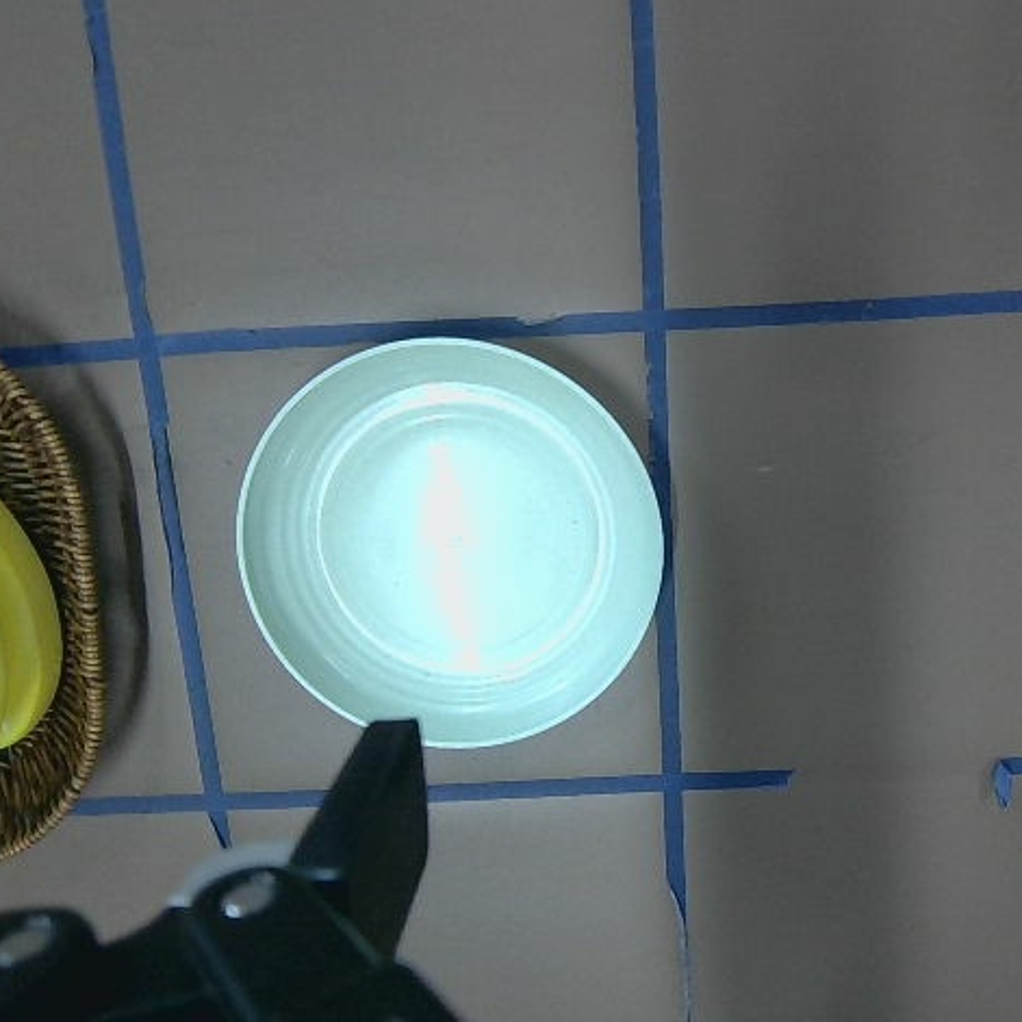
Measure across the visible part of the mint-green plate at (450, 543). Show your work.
True size: about 19.8 cm
Edge pixels: (245, 476), (653, 605)
Apparent size = sqrt((653 - 245)^2 + (605 - 476)^2) = 428 px
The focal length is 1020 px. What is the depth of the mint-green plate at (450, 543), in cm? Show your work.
Distance from the camera = focal length * true size / apparent size = 1020 * 19.8 / 428 = 47.2 cm
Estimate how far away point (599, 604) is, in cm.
49.2
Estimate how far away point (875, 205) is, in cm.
46.3
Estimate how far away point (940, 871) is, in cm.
53.9
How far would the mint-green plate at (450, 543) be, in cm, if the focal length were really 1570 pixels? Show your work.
Distance from the camera = focal length * true size / apparent size = 1570 * 19.8 / 428 = 72.6 cm
